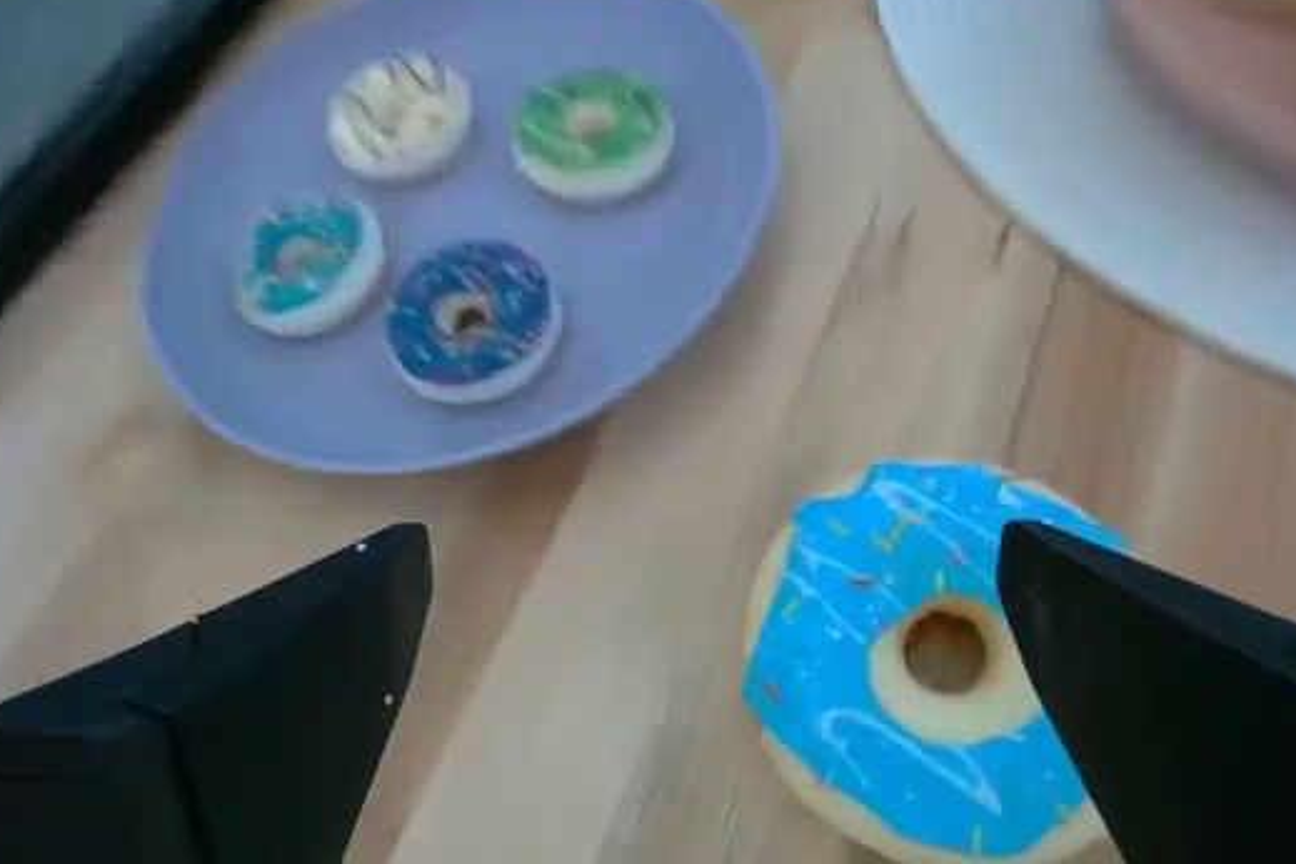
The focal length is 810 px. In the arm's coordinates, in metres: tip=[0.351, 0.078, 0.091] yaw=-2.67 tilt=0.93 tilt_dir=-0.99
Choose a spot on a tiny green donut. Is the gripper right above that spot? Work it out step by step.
Tiny green donut: at (595, 116)
Going straight down, the gripper lands at: (745, 685)
Error right in the picture ≈ -0.031 m
Error up in the picture ≈ 0.161 m
Picture right, in the arm's axes = (cos(yaw), sin(yaw)) = (cos(-2.67), sin(-2.67)) = (-0.891, -0.454)
Picture up, in the arm's axes = (-sin(yaw), cos(yaw)) = (0.454, -0.891)
Move = error right × picture right + error up × picture up = -0.031 × (-0.891, -0.454) + 0.161 × (0.454, -0.891) = (0.101, -0.129) m
New position = tip + move = (0.351, 0.078) + (0.101, -0.129) = (0.452, -0.051) m
Distance to move = √(0.101² + (-0.129)²) = 0.164 m
Lined up (within 0.02 m)? 0.164 ≥ 0.02, so no
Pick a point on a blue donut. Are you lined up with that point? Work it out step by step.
Blue donut: at (473, 275)
Going straight down, the gripper lands at: (745, 685)
Error right in the picture ≈ -0.065 m
Error up in the picture ≈ 0.108 m
Picture right, in the arm's axes = (cos(yaw), sin(yaw)) = (cos(-2.67), sin(-2.67)) = (-0.891, -0.454)
Picture up, in the arm's axes = (-sin(yaw), cos(yaw)) = (0.454, -0.891)
Move = error right × picture right + error up × picture up = -0.065 × (-0.891, -0.454) + 0.108 × (0.454, -0.891) = (0.107, -0.067) m
New position = tip + move = (0.351, 0.078) + (0.107, -0.067) = (0.458, 0.011) m
Distance to move = √(0.107² + (-0.067)²) = 0.126 m
Lined up (within 0.02 m)? 0.126 ≥ 0.02, so no
